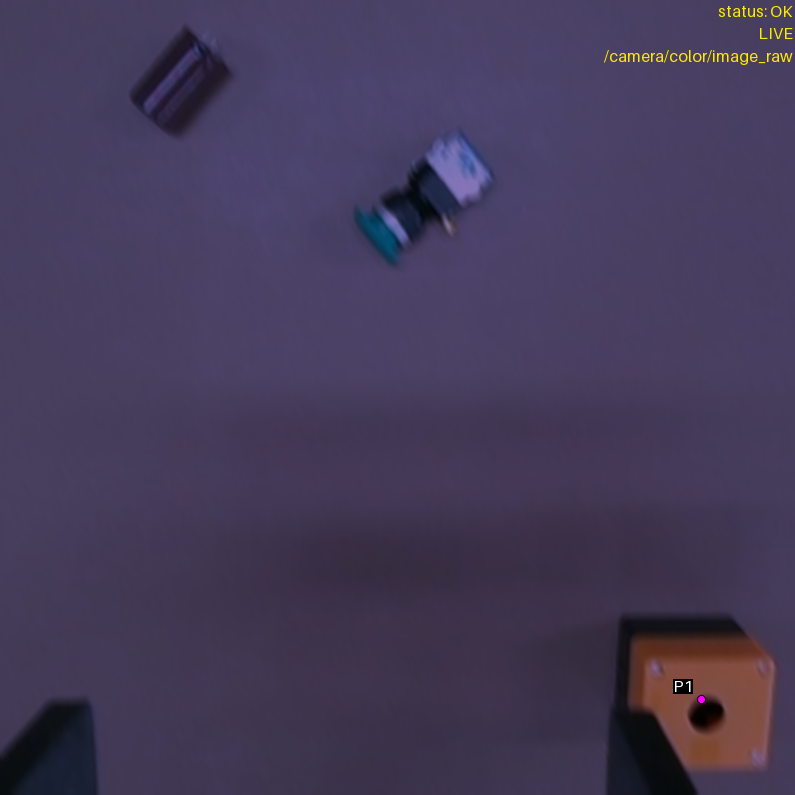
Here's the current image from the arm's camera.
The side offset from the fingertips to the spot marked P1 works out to 7 inches to the right.
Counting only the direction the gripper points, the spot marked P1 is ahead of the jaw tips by 13 inches.
